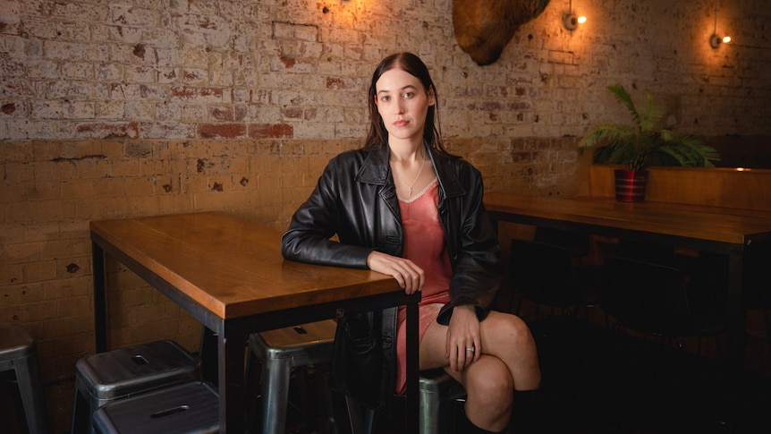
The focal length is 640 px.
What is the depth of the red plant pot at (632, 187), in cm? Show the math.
Edges: (630, 169), (630, 202)
Actual size ~ 22.0 cm
Size in the image = 202 - 169 = 33 px
Distance from the camera = focal length * actual size / size in the image = 640 * 22.0 / 33 = 426.7 cm
